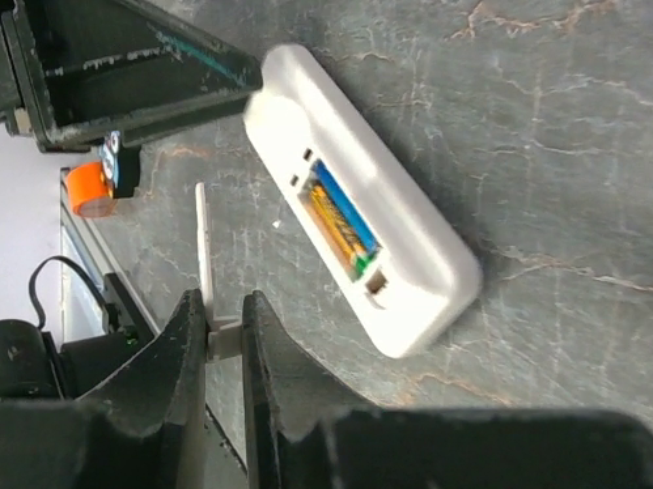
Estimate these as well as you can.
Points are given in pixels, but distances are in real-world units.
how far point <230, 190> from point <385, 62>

5.2 in.

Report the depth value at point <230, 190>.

12.2 in.

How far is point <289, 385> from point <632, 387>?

4.3 in.

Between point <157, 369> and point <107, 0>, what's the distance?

6.7 in.

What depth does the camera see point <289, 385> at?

3.4 in.

